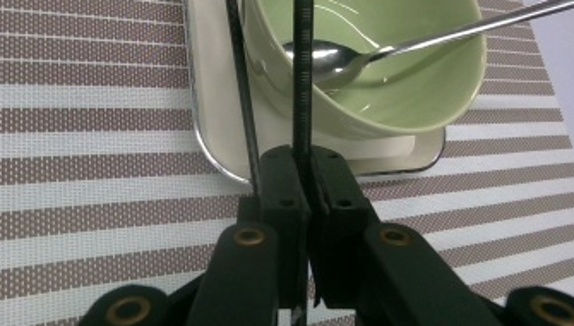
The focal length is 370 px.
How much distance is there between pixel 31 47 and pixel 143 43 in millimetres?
50

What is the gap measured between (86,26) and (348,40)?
0.468ft

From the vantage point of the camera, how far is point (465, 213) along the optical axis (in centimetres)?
24.7

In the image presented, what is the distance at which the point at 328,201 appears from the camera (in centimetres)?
8.3

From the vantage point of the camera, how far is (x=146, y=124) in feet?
0.578

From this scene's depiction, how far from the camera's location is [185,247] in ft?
0.560

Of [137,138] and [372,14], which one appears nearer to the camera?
[137,138]

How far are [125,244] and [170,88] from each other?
0.260ft

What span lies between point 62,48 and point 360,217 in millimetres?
164

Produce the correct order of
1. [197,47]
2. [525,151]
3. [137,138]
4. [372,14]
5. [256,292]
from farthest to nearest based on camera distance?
[525,151] → [372,14] → [197,47] → [137,138] → [256,292]

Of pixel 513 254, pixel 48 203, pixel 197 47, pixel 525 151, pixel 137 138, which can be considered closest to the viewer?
pixel 48 203

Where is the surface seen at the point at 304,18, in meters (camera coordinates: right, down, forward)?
(0.004, -0.036, 0.092)

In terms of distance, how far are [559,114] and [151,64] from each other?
1.051ft

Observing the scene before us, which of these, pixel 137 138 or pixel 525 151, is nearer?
pixel 137 138

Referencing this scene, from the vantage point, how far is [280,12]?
197 mm

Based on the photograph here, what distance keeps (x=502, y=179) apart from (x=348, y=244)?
233 mm

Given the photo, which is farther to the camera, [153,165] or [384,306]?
[153,165]

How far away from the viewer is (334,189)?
3.41 inches

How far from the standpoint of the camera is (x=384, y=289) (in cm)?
6.6

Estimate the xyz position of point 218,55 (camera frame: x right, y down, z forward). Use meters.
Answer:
(-0.037, -0.058, 0.198)

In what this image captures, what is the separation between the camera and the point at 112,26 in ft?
0.592

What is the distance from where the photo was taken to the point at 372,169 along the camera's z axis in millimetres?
211

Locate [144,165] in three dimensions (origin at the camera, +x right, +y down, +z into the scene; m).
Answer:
(-0.067, 0.001, 0.171)
